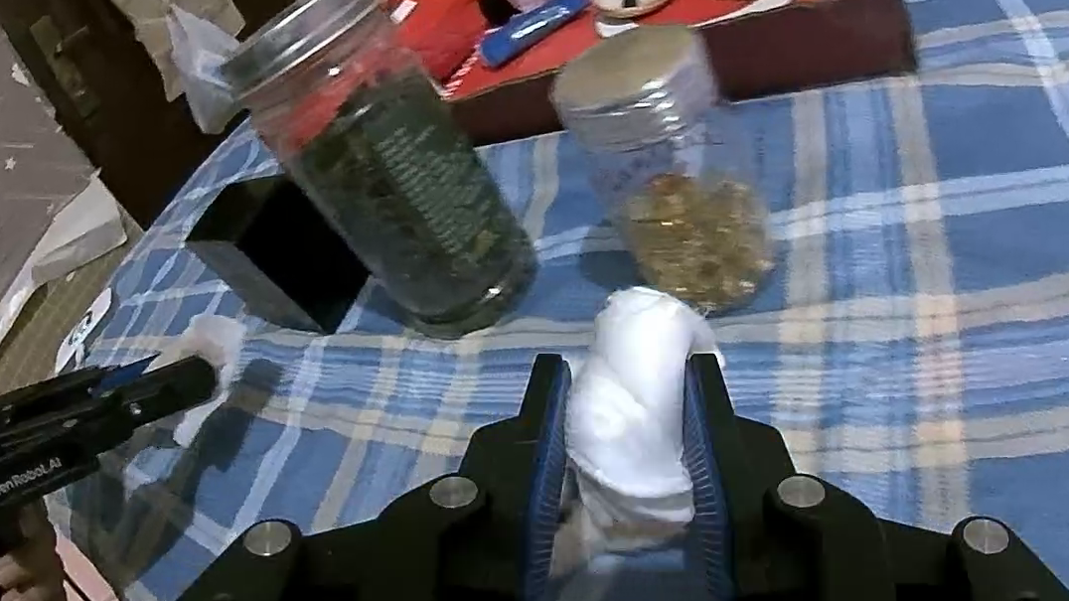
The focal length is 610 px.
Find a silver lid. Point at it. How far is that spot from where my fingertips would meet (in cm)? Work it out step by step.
Where the fingertips would meet: pixel (625, 386), depth ≈ 12.9 cm
Silver lid: pixel (645, 83), depth ≈ 13.9 cm
Forward = object depth - fingertip depth = 13.9 - 12.9 = 1.0 cm
Right of the fingertips ≈ 0.5 cm
Down from the fingertips ≈ -6.7 cm
Total distance = √(forward² + right² + down²) = √(1.0² + 0.5² + (-6.7)²) = 6.8 cm
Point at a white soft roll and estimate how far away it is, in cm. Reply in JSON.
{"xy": [623, 415], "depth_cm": 11.1}
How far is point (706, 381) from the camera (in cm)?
10.7
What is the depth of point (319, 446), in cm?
20.2
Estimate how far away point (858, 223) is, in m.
0.181
